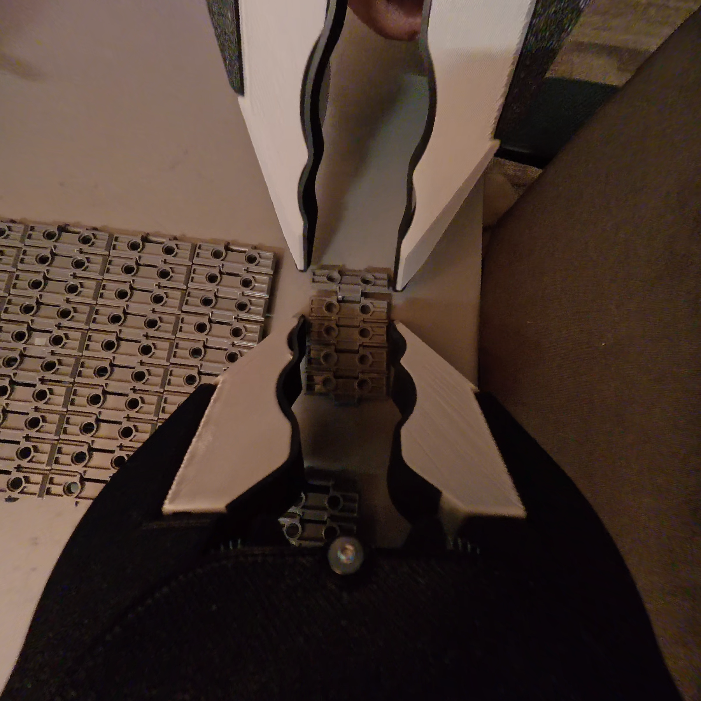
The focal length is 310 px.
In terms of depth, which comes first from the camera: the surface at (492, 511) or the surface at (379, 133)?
surface at (492, 511)

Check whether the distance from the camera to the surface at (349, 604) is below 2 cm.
No.

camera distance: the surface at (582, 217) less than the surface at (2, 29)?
Yes.

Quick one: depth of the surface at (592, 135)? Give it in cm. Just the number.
15.6

